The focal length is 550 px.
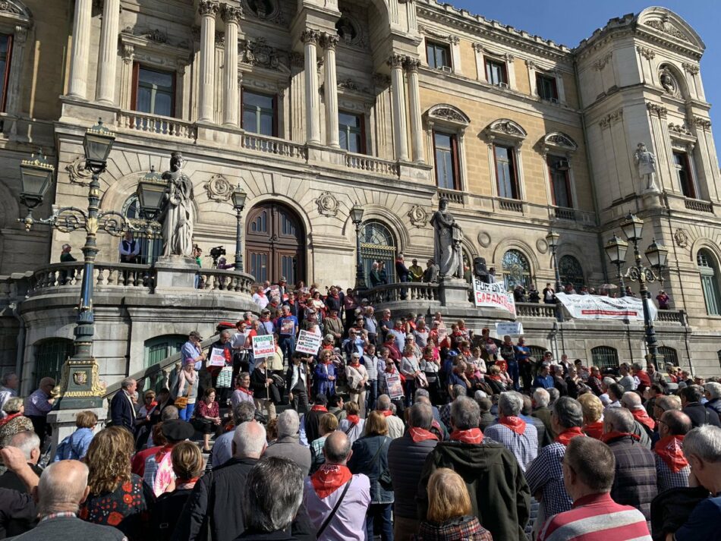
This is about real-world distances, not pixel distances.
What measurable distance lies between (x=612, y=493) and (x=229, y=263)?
55.7 feet

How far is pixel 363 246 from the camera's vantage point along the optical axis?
23312 mm

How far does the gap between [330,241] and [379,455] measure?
56.0 feet

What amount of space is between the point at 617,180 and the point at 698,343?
9921 millimetres

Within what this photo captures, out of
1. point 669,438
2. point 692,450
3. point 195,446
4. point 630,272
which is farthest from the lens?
point 630,272

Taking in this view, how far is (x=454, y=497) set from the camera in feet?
10.0

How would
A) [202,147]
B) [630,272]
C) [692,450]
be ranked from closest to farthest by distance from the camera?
[692,450]
[202,147]
[630,272]

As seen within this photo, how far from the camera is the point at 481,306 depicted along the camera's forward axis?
1811cm

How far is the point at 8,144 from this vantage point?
1869 cm

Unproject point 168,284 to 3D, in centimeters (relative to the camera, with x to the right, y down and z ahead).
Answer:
(-496, 37, 1422)

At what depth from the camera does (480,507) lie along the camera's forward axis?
3975 millimetres

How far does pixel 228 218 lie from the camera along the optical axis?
20141 mm

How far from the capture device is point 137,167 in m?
19.0

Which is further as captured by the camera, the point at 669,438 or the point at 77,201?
the point at 77,201

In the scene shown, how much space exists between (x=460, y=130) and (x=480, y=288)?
13331 millimetres

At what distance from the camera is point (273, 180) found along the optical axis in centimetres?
2148

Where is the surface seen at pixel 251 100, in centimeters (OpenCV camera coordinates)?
(-474, -740, 2391)

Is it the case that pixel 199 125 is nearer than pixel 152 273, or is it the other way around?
pixel 152 273

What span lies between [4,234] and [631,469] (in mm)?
19690

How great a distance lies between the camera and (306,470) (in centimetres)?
482

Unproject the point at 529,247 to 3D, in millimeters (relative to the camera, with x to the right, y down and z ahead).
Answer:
(8926, -1203, 29047)

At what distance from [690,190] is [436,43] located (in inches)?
678

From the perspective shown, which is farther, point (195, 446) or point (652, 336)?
point (652, 336)
